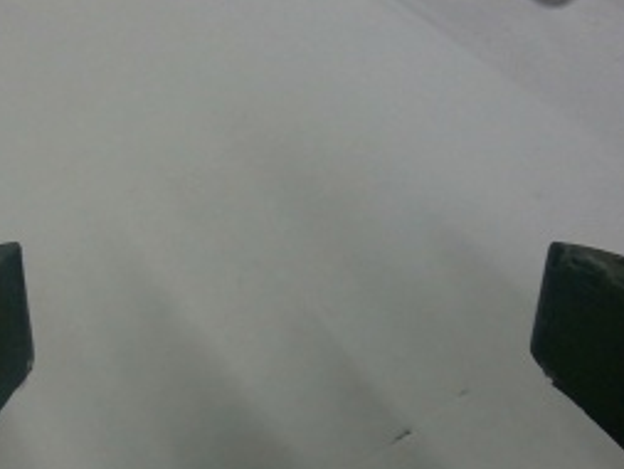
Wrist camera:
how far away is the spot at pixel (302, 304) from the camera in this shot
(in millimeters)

148 mm

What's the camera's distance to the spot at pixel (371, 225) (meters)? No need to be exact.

0.16 m

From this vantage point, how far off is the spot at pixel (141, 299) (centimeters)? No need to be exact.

15 cm

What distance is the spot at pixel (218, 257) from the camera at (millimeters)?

153 mm

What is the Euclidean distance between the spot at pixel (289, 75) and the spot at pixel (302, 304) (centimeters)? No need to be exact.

8 cm

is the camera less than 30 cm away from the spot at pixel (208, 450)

Yes

